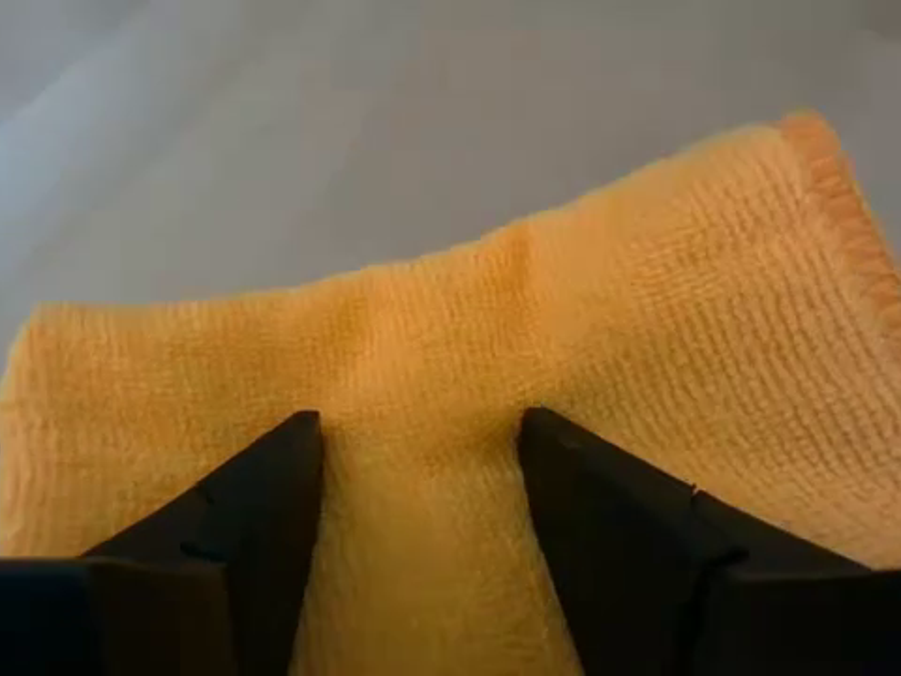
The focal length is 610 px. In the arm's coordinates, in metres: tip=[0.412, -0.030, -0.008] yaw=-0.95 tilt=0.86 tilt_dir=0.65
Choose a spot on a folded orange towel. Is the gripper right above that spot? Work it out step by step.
Folded orange towel: pixel (513, 393)
Going straight down, the gripper lands at: (421, 449)
Gap right in the image ≈ 0.016 m
Gap up in the image ≈ 0.007 m
Image right, in the arm's axes = (cos(yaw), sin(yaw)) = (cos(-0.95), sin(-0.95)) = (0.582, -0.813)
Image up, in the arm's axes = (-sin(yaw), cos(yaw)) = (0.813, 0.582)
Move = gap right · image right + gap up · image up = 0.016 · (0.582, -0.813) + 0.007 · (0.813, 0.582) = (0.015, -0.009) m
Goal = tip + move = (0.412, -0.030) + (0.015, -0.009) = (0.427, -0.039) m
Distance to move = √(0.015² + (-0.009)²) = 0.017 m
Lined up (within 0.02 m)? 0.017 < 0.02, so yes
